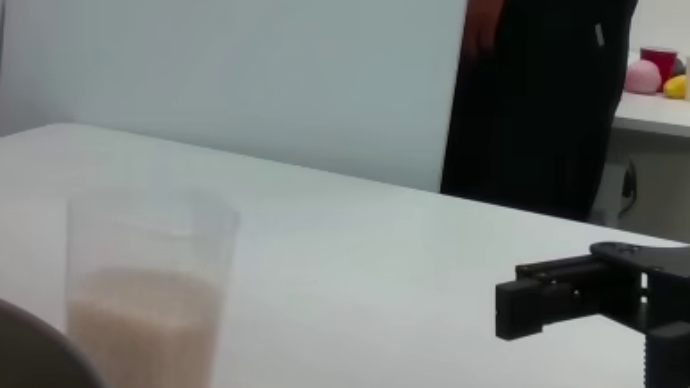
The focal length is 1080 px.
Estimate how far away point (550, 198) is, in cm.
135.1
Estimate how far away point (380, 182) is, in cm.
85.9
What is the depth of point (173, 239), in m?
0.393
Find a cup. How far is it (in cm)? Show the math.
Pixel: (148, 251)
Opposite edges: (67, 303), (222, 308)
Size in pixels = sqrt((222 - 67)^2 + (308 - 303)^2) = 155 px
Physical size: about 5.9 cm
Distance = focal length * physical size / size in pixels = 1080 * 5.9 / 155 = 41.1 cm
